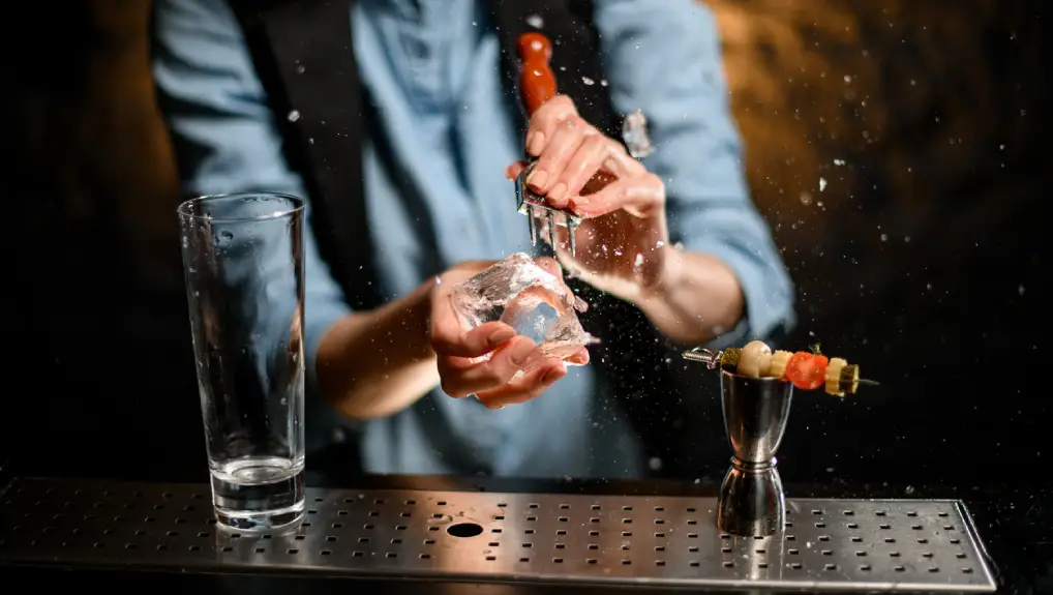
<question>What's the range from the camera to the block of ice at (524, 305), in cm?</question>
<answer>Maybe 98.3 cm.</answer>
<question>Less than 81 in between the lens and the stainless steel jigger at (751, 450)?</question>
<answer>Yes.</answer>
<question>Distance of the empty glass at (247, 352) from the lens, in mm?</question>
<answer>The depth is 945 mm.</answer>
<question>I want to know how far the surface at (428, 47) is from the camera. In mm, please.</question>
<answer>Close to 1057 mm.</answer>
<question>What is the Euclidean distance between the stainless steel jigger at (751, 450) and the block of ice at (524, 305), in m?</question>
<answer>Around 0.143 m.</answer>
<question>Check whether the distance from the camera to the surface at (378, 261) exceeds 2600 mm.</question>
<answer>No.</answer>
